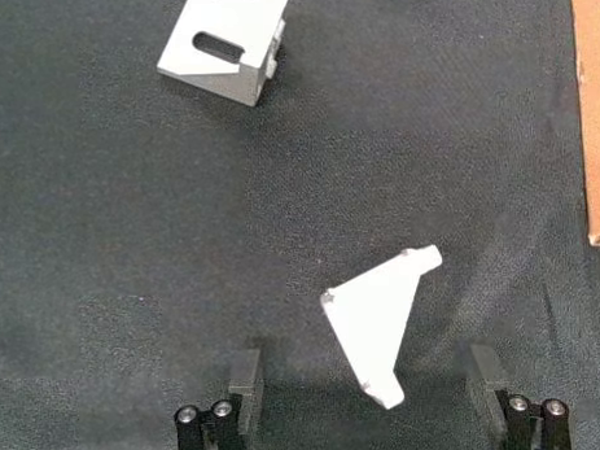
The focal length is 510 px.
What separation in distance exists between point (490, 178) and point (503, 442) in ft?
0.38

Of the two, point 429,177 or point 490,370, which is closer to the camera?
point 490,370

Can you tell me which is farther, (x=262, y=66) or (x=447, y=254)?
(x=447, y=254)

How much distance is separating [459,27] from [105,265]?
0.18 m

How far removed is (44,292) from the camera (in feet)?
0.61

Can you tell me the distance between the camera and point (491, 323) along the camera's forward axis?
0.21 metres

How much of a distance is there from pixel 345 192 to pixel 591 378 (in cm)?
13.0

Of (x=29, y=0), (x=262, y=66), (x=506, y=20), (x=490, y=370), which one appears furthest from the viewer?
(x=506, y=20)

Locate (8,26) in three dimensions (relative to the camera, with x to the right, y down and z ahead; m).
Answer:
(-0.111, -0.076, 0.195)

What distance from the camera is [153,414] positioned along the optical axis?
18.5 cm

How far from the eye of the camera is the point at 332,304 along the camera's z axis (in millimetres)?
184

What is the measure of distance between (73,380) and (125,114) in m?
0.10

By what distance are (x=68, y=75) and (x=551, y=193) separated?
20.5cm

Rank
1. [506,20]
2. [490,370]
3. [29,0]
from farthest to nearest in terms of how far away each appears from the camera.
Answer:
[506,20]
[29,0]
[490,370]

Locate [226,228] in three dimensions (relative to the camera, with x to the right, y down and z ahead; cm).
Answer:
(-2.8, 0.1, 19.6)

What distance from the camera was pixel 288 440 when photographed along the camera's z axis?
191mm

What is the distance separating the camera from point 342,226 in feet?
0.67

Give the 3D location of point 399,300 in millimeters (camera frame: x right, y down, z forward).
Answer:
(35, 26, 178)

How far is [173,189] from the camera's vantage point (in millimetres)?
195

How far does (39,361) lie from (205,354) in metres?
0.06

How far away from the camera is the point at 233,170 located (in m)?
0.20

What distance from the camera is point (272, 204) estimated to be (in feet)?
0.66
